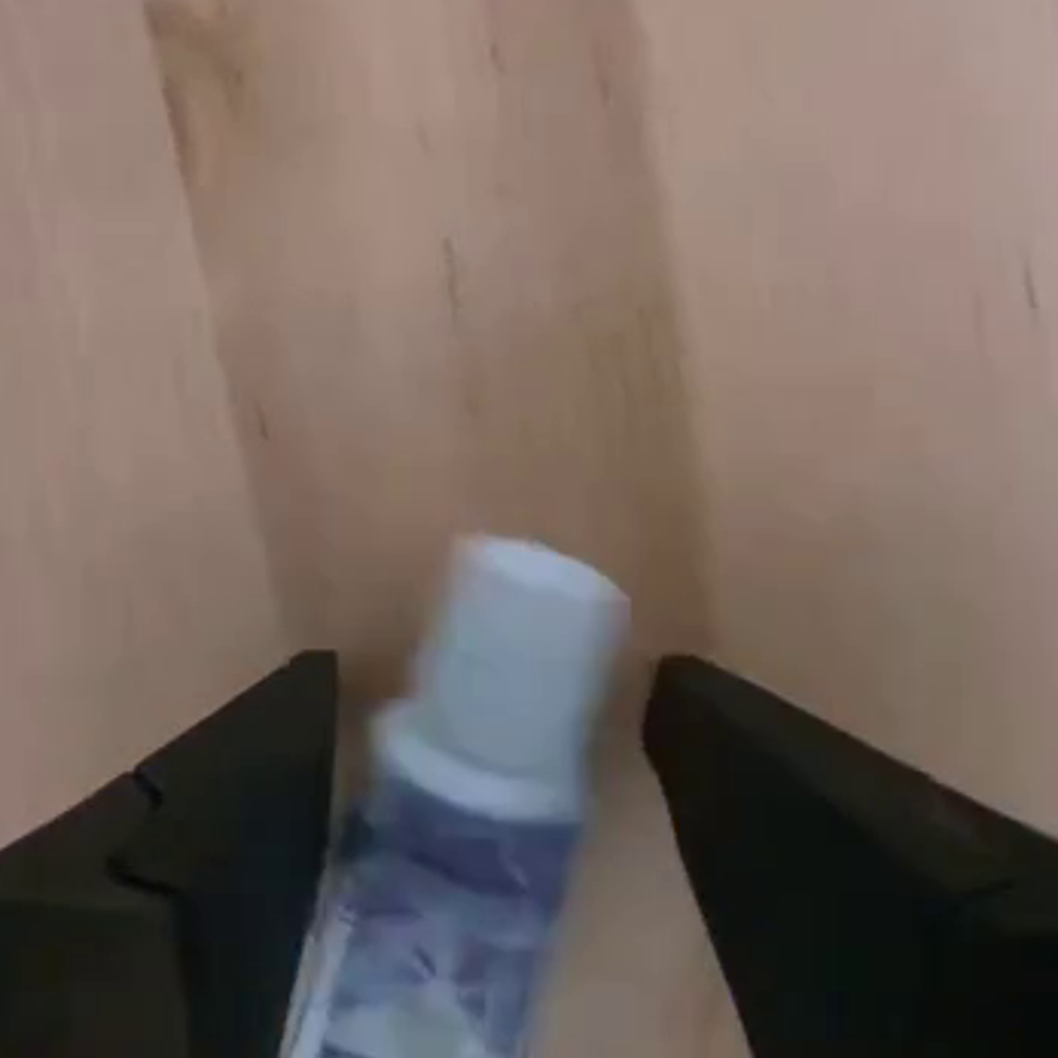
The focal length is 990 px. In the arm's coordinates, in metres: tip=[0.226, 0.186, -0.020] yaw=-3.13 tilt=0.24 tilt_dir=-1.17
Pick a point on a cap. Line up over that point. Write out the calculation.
Cap: pixel (513, 623)
Where the gripper would land: (523, 688)
Gap right in the picture ≈ -0.001 m
Gap up in the picture ≈ 0.011 m
Picture right, in the arm's axes = (cos(yaw), sin(yaw)) = (cos(-3.13), sin(-3.13)) = (-1.000, -0.012)
Picture up, in the arm's axes = (-sin(yaw), cos(yaw)) = (0.012, -1.000)
Move = gap right × picture right + gap up × picture up = -0.001 × (-1.000, -0.012) + 0.011 × (0.012, -1.000) = (0.001, -0.011) m
New position = tip + move = (0.226, 0.186) + (0.001, -0.011) = (0.227, 0.175) m
Length of the move = √(0.001² + (-0.011)²) = 0.011 m
Lined up before the move (within 0.02 m)? 0.011 < 0.02, so yes
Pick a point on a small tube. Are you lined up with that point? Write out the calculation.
Small tube: pixel (483, 745)
Where the gripper would land: (523, 688)
Gap right in the picture ≈ -0.003 m
Gap up in the picture ≈ 0.000 m
Picture right, in the arm's axes = (cos(yaw), sin(yaw)) = (cos(-3.13), sin(-3.13)) = (-1.000, -0.012)
Picture up, in the arm's axes = (-sin(yaw), cos(yaw)) = (0.012, -1.000)
Move = gap right × picture right + gap up × picture up = -0.003 × (-1.000, -0.012) + 0.000 × (0.012, -1.000) = (0.003, 0.000) m
New position = tip + move = (0.226, 0.186) + (0.003, 0.000) = (0.229, 0.186) m
Length of the move = √(0.003² + 0.000²) = 0.003 m
Lined up (within 0.02 m)? 0.003 < 0.02, so yes
